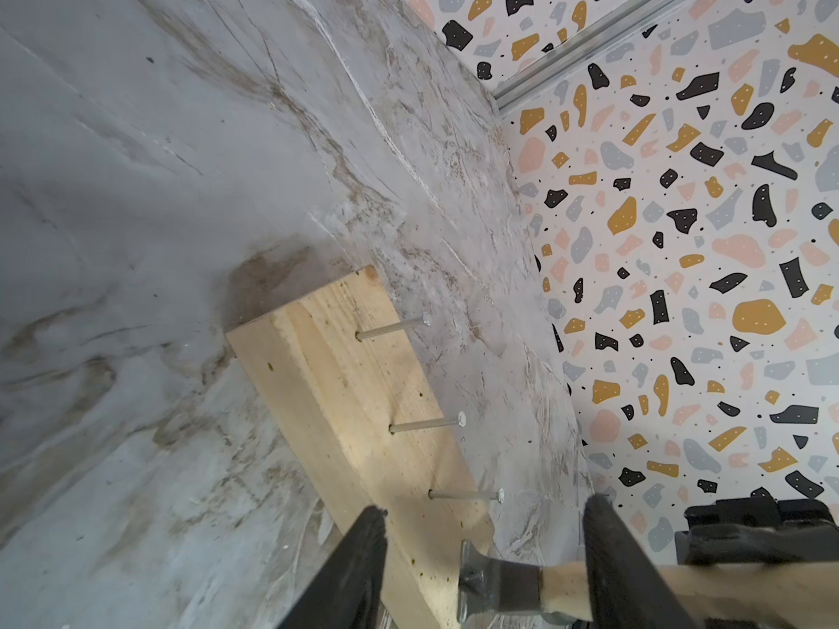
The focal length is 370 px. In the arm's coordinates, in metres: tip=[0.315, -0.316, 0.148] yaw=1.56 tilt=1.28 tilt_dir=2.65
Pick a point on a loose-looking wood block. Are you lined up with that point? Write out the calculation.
Loose-looking wood block: at (339, 382)
Where the gripper would land, going straight down: (211, 536)
Offset right in the image ≈ 0.019 m
Offset up in the image ≈ 0.062 m
Image right, in the arm's axes = (cos(yaw), sin(yaw)) = (cos(1.56), sin(1.56)) = (0.011, 1.000)
Image up, in the arm's axes = (-sin(yaw), cos(yaw)) = (-1.000, 0.011)
Move = offset right × image right + offset up × image up = 0.019 × (0.011, 1.000) + 0.062 × (-1.000, 0.011) = (-0.062, 0.020) m
Target = tip + move = (0.315, -0.316) + (-0.062, 0.020) = (0.253, -0.296) m
Length of the move = √((-0.062)² + 0.020²) = 0.065 m
Lined up (within 0.02 m)? 0.065 ≥ 0.02, so no
